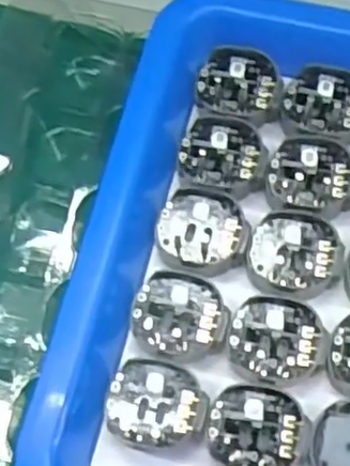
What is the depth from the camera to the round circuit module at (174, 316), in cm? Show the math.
Edge pixels: (131, 315), (229, 315)
Actual size parallel to the image plane ~ 2.9 cm
Apparent size = 229 - 131 = 98 px
Focal length ~ 720 px
Distance = focal length * actual size / apparent size = 720 * 2.9 / 98 = 21.3 cm
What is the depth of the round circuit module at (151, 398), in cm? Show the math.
Edge pixels: (105, 403), (208, 403)
Actual size parallel to the image plane ~ 2.9 cm
Apparent size = 208 - 105 = 103 px
Distance = focal length * actual size / apparent size = 720 * 2.9 / 103 = 20.3 cm
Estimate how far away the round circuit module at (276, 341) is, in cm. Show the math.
Edge pixels: (226, 342), (325, 341)
Actual size parallel to the image plane ~ 2.9 cm
Apparent size = sqrt((325 - 226)**2 + (342 - 341)**2) = 99 px
Distance = focal length * actual size / apparent size = 720 * 2.9 / 99 = 21.1 cm
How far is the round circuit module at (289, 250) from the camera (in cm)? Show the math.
Edge pixels: (246, 255), (343, 255)
Actual size parallel to the image plane ~ 2.9 cm
Apparent size = 343 - 246 = 97 px
Distance = focal length * actual size / apparent size = 720 * 2.9 / 97 = 21.5 cm
